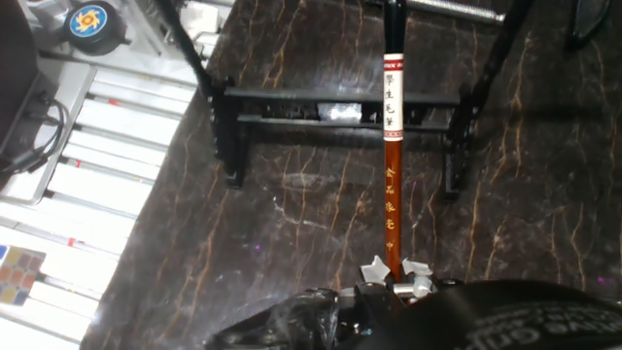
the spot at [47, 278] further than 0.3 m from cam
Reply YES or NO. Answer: YES
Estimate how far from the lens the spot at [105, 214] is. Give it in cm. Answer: roughly 50.9 cm
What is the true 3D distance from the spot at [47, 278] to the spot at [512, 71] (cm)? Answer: roughly 58.7 cm
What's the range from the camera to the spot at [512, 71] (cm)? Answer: roughly 53.6 cm
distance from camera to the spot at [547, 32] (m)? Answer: roughly 0.552 m
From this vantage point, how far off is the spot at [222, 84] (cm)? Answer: roughly 41.2 cm
